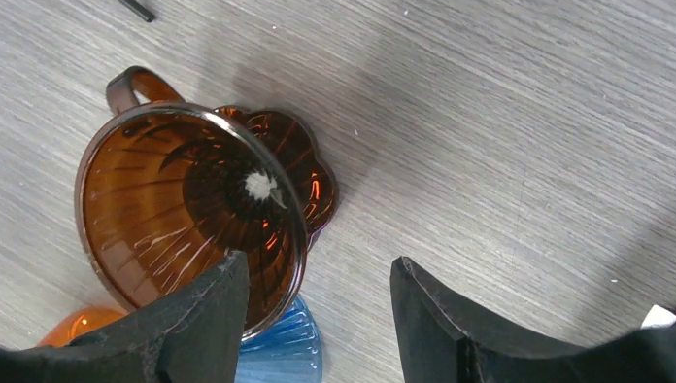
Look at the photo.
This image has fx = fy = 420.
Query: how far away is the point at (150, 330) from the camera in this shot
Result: 7.9 cm
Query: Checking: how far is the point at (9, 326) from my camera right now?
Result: 32.8 cm
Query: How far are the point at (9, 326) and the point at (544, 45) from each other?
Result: 42.6 cm
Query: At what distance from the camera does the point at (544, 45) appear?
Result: 19.9 cm
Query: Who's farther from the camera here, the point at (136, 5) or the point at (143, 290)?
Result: The point at (136, 5)
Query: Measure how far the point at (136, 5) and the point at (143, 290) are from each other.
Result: 15.3 cm
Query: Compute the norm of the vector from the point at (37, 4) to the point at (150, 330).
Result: 26.3 cm
